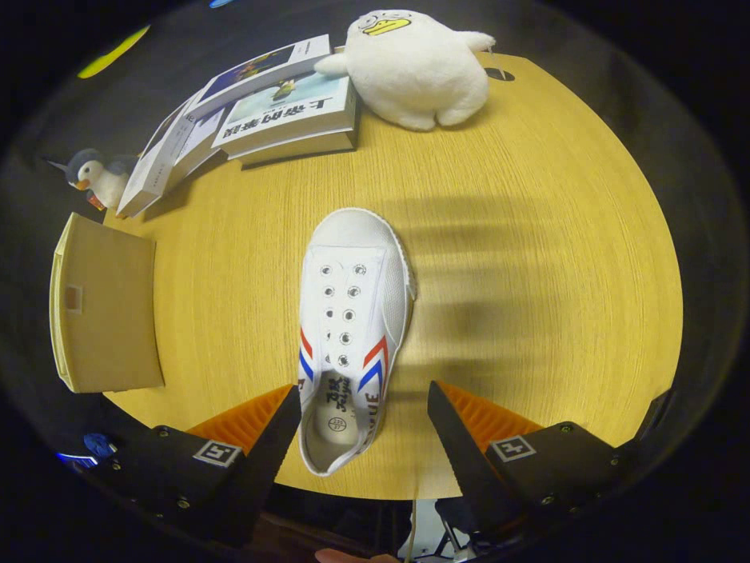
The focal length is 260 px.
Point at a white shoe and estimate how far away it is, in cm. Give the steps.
Location: (357, 292)
Opposite edges: (300, 340), (400, 344)
Apparent size = √((400 - 300)² + (344 - 340)²) = 100 px
Real size ≈ 7.4 cm
Depth = focal length × real size / apparent size = 260 × 7.4 / 100 = 19.2 cm
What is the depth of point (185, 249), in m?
0.314
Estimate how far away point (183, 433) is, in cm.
6.8
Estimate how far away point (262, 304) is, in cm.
26.4
